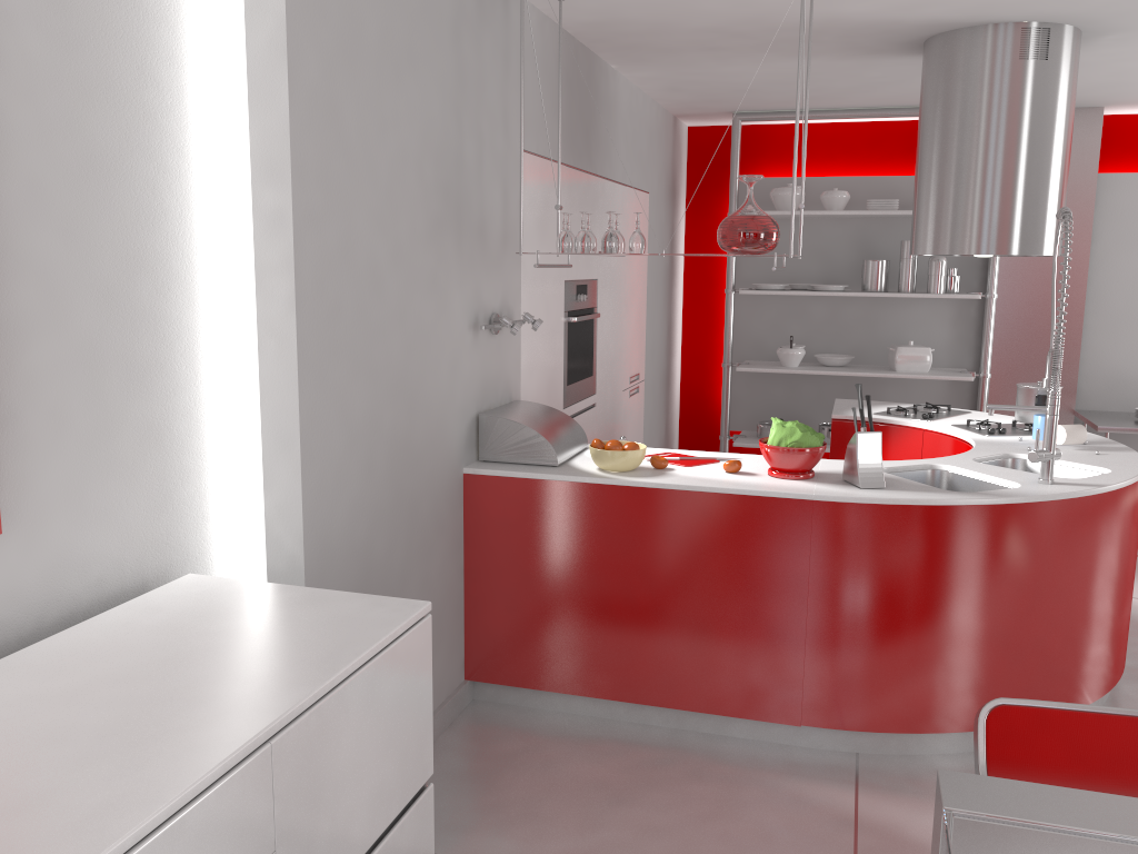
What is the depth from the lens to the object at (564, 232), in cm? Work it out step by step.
Edge pixels: (566, 211), (565, 253)
True size across the view ≈ 14.8 cm
Apparent size = sqrt((566 - 565)^2 + (253 - 211)^2) = 42 px
Focal length ≈ 990 px
Distance = focal length * true size / apparent size = 990 * 14.8 / 42 = 348.9 cm
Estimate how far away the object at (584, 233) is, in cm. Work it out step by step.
Edge pixels: (585, 212), (584, 253)
True size across the view ≈ 14.6 cm
Apparent size = sqrt((585 - 584)^2 + (253 - 212)^2) = 41 px
Distance = focal length * true size / apparent size = 990 * 14.6 / 41 = 352.5 cm
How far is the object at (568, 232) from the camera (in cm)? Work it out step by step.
Edge pixels: (567, 213), (570, 254)
True size across the view ≈ 15.0 cm
Apparent size = sqrt((570 - 567)^2 + (254 - 213)^2) = 41 px
Distance = focal length * true size / apparent size = 990 * 15.0 / 41 = 362.2 cm
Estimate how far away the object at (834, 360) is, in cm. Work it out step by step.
Edge pixels: (815, 357), (854, 358)
True size across the view ≈ 26.4 cm
Apparent size = sqrt((854 - 815)^2 + (358 - 357)^2) = 39 px
Distance = focal length * true size / apparent size = 990 * 26.4 / 39 = 670.2 cm
